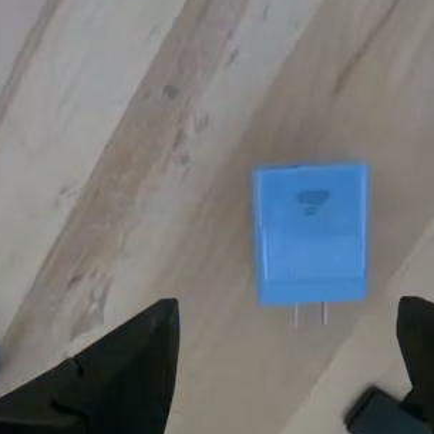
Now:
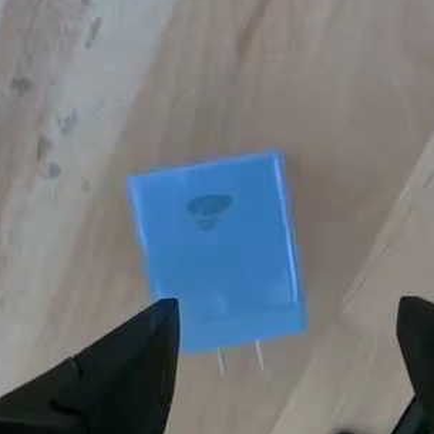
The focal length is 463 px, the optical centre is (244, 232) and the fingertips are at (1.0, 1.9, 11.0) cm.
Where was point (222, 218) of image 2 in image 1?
[321, 208]
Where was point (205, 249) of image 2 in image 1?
[304, 229]
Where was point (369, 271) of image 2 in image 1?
[411, 261]
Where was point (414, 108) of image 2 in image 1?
out of view
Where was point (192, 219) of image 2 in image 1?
[299, 206]
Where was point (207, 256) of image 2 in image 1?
[304, 234]
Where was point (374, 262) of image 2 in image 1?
[416, 255]
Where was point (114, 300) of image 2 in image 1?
[213, 263]
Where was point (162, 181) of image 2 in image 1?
[282, 176]
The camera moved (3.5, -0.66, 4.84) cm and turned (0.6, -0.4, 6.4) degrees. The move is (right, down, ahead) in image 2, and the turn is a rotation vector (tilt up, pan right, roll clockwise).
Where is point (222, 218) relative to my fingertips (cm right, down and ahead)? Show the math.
In image 1: (321, 208)
Lens distortion: small
With the camera's turn undone = (321, 208) rotated by (-0.6, 0.4, -6.4) degrees = (321, 204)
Shift in x = 321 − 222 = 99 px
Pixels from centre = 321 − 244 = 77 px
Depth = (focal length × move right − pixels from centre × move ahead) ÷ shift = (463 × 3.5 − 77 × 4.84) ÷ 99 = (1620.5 − 372.68) ÷ 99 = 1247.82 ÷ 99 = 12.6 cm
Right of the camera = (x − centre x) × depth ÷ focal length = (222 − 244) × 12.6 ÷ 463 = -0.6 cm
Down from the camera = (y − centre y) × depth ÷ focal length = (218 − 232) × 12.6 ÷ 463 = -0.4 cm
From the fingertips = (right, down, depth) − fingertips = (-0.6, -0.4, 12.6) − (1.0, 1.9, 11.0) = (-1.6, -2.3, 1.6) cm
Between the fingers? no
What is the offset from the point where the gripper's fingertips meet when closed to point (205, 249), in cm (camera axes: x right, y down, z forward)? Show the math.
In image 1: (304, 229)
Lens distortion: small
With the camera's turn undone = (304, 229) rotated by (-0.6, 0.4, -6.4) degrees = (307, 227)
Shift in x = 307 − 205 = 102 px
Pixels from centre = 307 − 244 = 63 px
Depth = (focal length × move right − pixels from centre × move ahead) ÷ shift = (463 × 3.5 − 63 × 4.84) ÷ 102 = (1620.5 − 304.92) ÷ 102 = 1315.58 ÷ 102 = 12.9 cm
Right of the camera = (x − centre x) × depth ÷ focal length = (205 − 244) × 12.9 ÷ 463 = -1.1 cm
Down from the camera = (y − centre y) × depth ÷ focal length = (249 − 232) × 12.9 ÷ 463 = 0.5 cm
From the fingertips = (right, down, depth) − fingertips = (-1.1, 0.5, 12.9) − (1.0, 1.9, 11.0) = (-2.1, -1.4, 1.9) cm
Between the fingers? no
